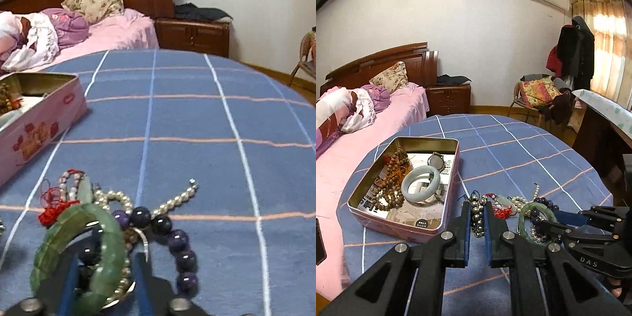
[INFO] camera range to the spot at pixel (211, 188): 18.8 centimetres
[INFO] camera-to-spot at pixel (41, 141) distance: 22.8 centimetres
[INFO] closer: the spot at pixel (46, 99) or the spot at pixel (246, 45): The spot at pixel (46, 99)
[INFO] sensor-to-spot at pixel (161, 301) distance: 7.6 centimetres
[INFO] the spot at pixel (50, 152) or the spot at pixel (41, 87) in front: The spot at pixel (50, 152)
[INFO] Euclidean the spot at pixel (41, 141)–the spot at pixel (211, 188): 17.3 centimetres
